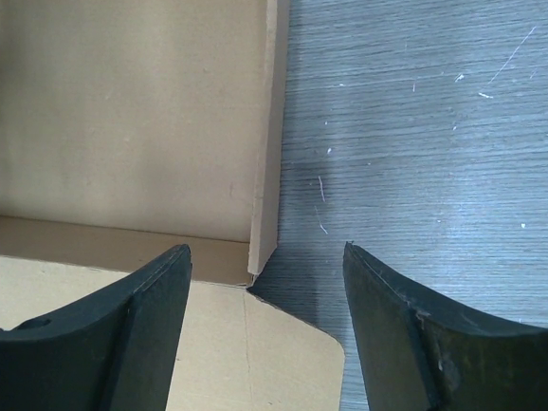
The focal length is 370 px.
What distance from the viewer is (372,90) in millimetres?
231

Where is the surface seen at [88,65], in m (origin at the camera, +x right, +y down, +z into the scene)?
(-0.134, -0.101, 0.266)

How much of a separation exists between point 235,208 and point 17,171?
182mm

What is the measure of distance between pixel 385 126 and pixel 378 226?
63mm

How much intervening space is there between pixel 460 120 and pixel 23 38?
1.024 ft

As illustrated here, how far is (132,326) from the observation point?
0.09m

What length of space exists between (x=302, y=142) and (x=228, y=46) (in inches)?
3.17

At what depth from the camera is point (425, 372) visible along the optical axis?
0.07 meters

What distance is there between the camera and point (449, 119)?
22.4 centimetres

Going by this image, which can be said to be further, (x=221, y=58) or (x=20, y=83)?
(x=20, y=83)

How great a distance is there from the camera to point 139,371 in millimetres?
93

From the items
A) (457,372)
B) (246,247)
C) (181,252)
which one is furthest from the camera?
(246,247)

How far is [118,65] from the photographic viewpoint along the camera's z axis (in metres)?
0.26

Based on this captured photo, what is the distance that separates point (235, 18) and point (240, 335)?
0.20 metres

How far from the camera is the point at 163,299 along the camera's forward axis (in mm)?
113

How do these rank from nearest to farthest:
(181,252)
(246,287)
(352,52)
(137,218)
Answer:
(181,252) < (246,287) < (352,52) < (137,218)

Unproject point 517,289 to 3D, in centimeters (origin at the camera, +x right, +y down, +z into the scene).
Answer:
(15.0, 5.2, 23.0)

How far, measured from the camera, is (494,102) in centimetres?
21.8

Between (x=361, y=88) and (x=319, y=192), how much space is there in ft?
0.23

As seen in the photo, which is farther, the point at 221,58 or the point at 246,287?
the point at 221,58

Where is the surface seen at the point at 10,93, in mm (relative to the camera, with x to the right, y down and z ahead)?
(-203, -86, 282)

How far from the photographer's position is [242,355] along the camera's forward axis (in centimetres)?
21.3

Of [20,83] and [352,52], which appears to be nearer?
[352,52]
